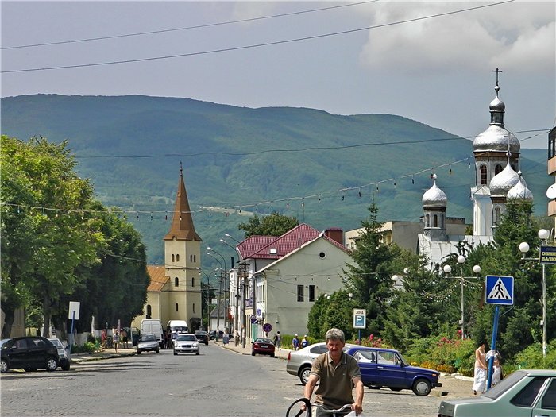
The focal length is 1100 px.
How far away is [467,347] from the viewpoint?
39688 mm

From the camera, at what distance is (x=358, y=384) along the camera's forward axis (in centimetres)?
1236

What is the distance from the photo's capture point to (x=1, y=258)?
155 ft

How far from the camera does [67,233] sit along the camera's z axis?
186 feet

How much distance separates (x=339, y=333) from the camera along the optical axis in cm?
1210

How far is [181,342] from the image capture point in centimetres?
7000

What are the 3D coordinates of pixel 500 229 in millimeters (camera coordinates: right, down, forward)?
(7761, 750, 38406)

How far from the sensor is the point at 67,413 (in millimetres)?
20516

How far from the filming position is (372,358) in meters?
32.7

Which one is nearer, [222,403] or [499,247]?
[222,403]

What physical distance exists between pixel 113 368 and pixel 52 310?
75.4 feet

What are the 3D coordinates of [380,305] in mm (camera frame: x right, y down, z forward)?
(5603, 5320, 60312)

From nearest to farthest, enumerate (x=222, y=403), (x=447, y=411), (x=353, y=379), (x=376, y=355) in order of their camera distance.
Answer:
(x=353, y=379)
(x=447, y=411)
(x=222, y=403)
(x=376, y=355)

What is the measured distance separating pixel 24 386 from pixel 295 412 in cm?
1117

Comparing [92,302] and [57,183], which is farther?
[92,302]

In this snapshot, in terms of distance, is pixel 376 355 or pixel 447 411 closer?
pixel 447 411

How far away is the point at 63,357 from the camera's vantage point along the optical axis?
141 feet

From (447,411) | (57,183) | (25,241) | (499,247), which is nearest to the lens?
(447,411)

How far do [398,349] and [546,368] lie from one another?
22087mm

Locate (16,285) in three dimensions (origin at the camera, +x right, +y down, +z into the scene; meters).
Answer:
(-11.84, 3.49, 49.72)

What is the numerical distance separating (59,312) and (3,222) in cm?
2278

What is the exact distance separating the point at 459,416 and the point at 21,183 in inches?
1492

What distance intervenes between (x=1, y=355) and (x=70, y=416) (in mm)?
22149
